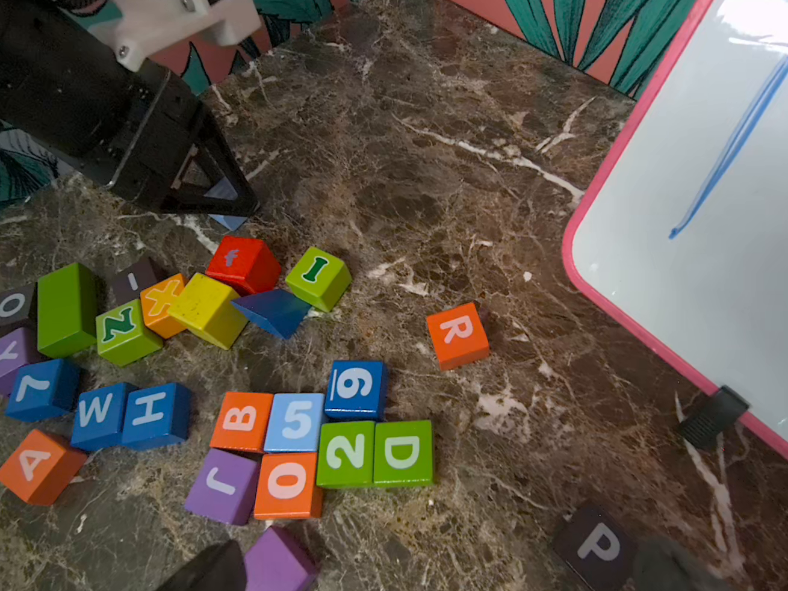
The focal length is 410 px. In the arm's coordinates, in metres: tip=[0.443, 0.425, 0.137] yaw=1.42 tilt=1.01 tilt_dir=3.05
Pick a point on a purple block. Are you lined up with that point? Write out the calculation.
Purple block: at (223, 495)
Where the gripper would land if lowered vertically: (453, 582)
Gap right in the picture ≈ -0.118 m
Gap up in the picture ≈ 0.035 m
Picture right, in the arm's axes = (cos(yaw), sin(yaw)) = (cos(1.42), sin(1.42)) = (0.150, 0.989)
Picture up, in the arm's axes = (-sin(yaw), cos(yaw)) = (-0.989, 0.150)
Move = gap right × picture right + gap up × picture up = -0.118 × (0.150, 0.989) + 0.035 × (-0.989, 0.150) = (-0.052, -0.111) m
Target = tip + move = (0.443, 0.425) + (-0.052, -0.111) = (0.391, 0.314) m
Length of the move = √((-0.052)² + (-0.111)²) = 0.123 m
Lined up (within 0.02 m)? 0.123 ≥ 0.02, so no
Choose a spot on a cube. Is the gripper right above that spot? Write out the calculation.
Cube: at (46, 384)
Where the gripper would land if lowered vertically: (453, 582)
Gap right in the picture ≈ -0.247 m
Gap up in the picture ≈ 0.095 m
Picture right, in the arm's axes = (cos(yaw), sin(yaw)) = (cos(1.42), sin(1.42)) = (0.150, 0.989)
Picture up, in the arm's axes = (-sin(yaw), cos(yaw)) = (-0.989, 0.150)
Move = gap right × picture right + gap up × picture up = -0.247 × (0.150, 0.989) + 0.095 × (-0.989, 0.150) = (-0.131, -0.230) m
Target = tip + move = (0.443, 0.425) + (-0.131, -0.230) = (0.312, 0.195) m
Length of the move = √((-0.131)² + (-0.230)²) = 0.265 m
Lined up (within 0.02 m)? 0.265 ≥ 0.02, so no
